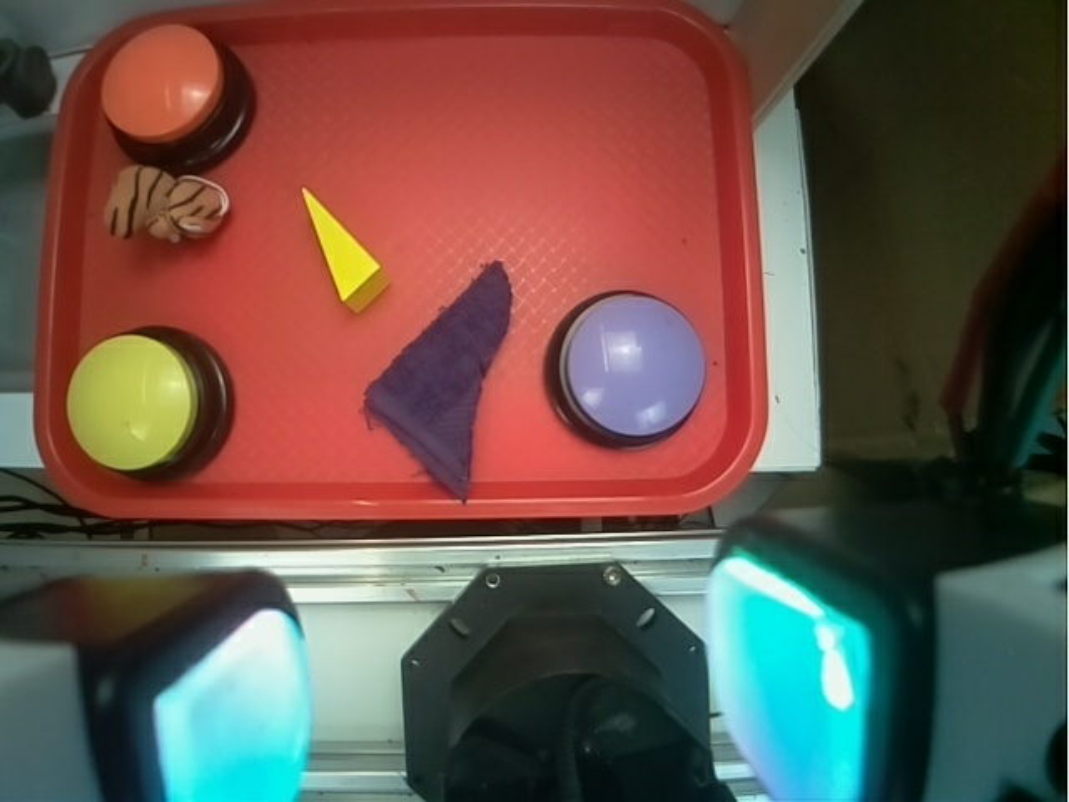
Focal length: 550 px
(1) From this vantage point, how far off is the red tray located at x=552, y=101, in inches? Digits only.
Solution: 12.5
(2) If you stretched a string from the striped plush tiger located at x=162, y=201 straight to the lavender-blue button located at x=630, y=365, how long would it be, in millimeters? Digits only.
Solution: 257
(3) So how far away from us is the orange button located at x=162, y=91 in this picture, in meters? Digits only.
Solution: 0.275
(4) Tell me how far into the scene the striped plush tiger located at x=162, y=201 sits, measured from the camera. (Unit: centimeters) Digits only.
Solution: 27.5
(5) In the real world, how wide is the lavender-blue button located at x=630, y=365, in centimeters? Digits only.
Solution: 7.6
